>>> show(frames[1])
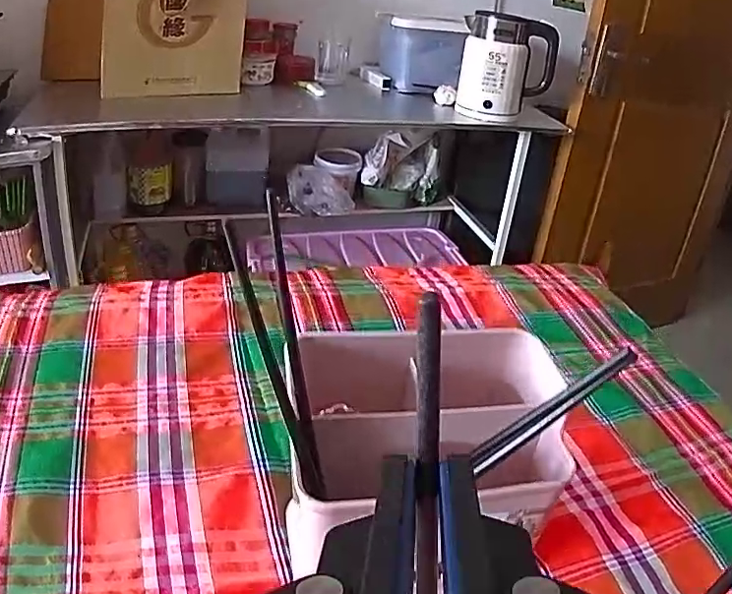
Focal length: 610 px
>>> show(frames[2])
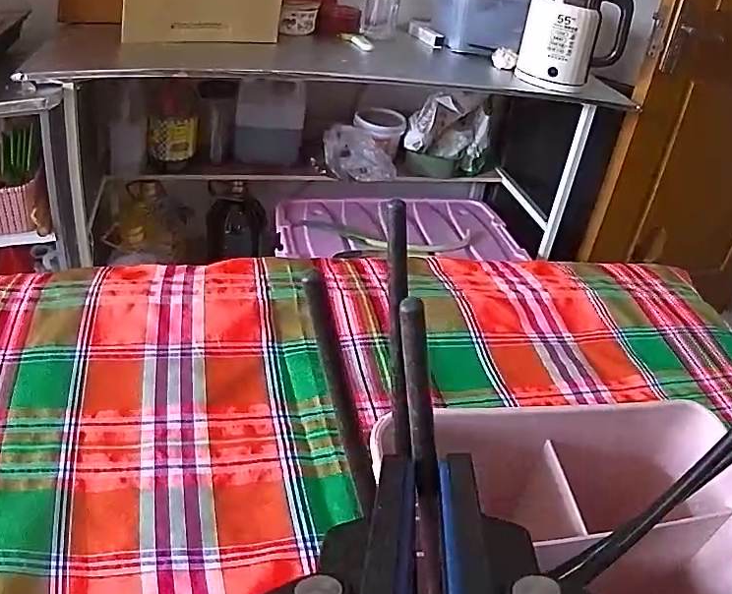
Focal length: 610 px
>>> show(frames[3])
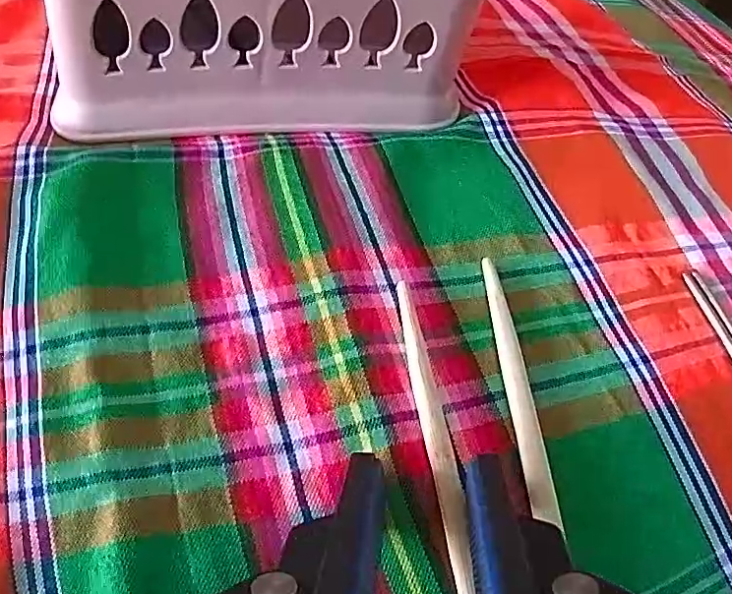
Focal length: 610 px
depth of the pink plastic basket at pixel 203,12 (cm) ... 16
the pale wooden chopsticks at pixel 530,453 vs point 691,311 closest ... pale wooden chopsticks at pixel 530,453
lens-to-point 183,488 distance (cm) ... 12
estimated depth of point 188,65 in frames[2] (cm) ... 94
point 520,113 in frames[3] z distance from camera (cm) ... 22
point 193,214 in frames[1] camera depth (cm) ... 149
